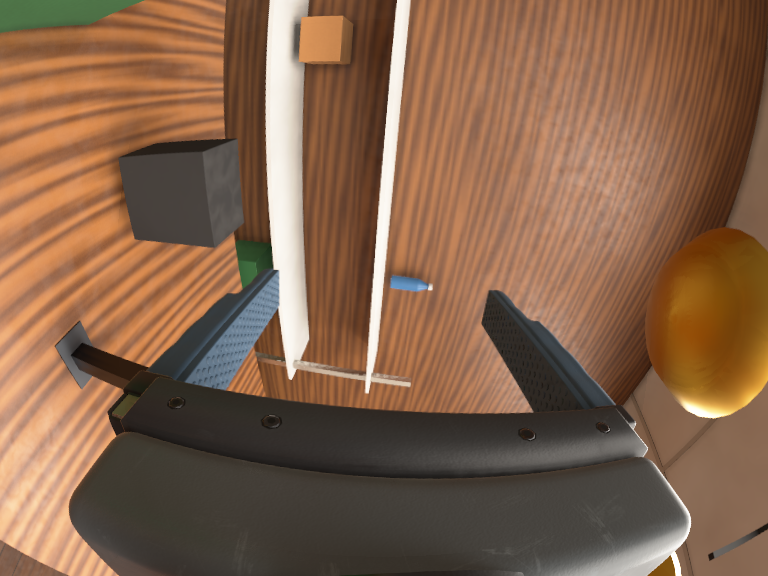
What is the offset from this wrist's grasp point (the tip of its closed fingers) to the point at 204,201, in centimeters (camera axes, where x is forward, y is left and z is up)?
(31.3, 30.9, 15.5)

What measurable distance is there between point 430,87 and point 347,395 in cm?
171.7

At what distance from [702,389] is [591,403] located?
54.0cm

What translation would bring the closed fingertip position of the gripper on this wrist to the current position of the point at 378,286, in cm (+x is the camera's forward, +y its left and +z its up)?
(105.5, 2.0, 1.2)

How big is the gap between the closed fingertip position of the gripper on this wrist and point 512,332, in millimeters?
80

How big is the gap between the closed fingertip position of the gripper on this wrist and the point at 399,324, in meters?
1.469

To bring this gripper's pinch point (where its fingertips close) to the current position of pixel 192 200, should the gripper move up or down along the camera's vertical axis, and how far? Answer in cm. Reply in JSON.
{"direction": "up", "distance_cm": 15.9}

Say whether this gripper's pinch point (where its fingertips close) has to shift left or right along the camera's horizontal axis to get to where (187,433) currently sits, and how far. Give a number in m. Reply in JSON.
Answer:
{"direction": "left", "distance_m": 0.041}

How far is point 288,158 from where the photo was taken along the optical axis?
1129 millimetres

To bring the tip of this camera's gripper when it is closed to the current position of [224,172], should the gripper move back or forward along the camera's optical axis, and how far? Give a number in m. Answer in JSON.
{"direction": "forward", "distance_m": 0.345}

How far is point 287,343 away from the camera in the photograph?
4.688ft

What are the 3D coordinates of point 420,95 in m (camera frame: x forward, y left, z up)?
(1.090, -0.131, 0.691)

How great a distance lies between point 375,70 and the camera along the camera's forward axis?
105.6cm

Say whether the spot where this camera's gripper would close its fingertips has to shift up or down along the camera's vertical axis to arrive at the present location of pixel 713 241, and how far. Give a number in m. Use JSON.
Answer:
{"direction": "up", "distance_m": 0.087}

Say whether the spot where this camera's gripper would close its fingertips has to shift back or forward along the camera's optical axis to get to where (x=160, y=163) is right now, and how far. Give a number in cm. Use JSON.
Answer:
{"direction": "forward", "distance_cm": 27.9}

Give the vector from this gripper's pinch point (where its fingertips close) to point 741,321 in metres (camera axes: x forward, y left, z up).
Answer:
(0.097, -0.530, -0.044)

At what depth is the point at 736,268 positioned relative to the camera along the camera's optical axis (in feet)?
1.081

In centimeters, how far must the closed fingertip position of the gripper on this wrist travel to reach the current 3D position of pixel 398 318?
144.6

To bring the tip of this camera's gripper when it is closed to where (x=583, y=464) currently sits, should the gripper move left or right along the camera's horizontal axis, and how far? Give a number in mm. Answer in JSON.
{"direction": "right", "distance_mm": 46}

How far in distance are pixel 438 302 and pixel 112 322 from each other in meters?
1.298
